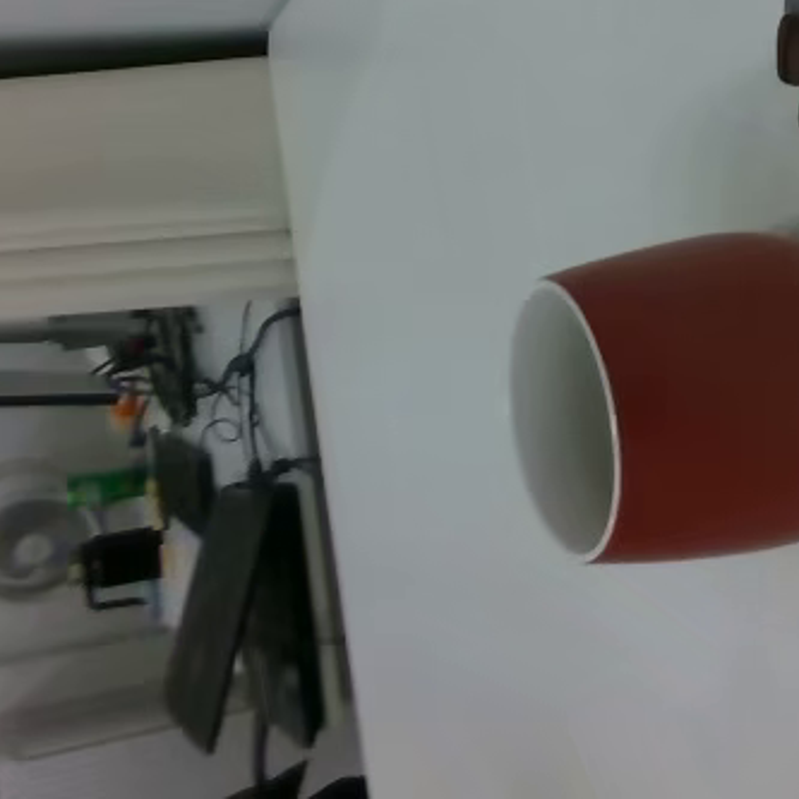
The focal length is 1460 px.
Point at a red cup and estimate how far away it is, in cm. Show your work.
Location: (701, 385)
Edges: (675, 244), (726, 549)
Size in pixels = sqrt((726 - 675)^2 + (549 - 244)^2) = 309 px
Physical size ≈ 8.5 cm
Distance = focal length * physical size / size in pixels = 1460 * 8.5 / 309 = 40.2 cm
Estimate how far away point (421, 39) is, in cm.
73.7
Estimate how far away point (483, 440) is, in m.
0.715
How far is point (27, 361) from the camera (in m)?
2.125
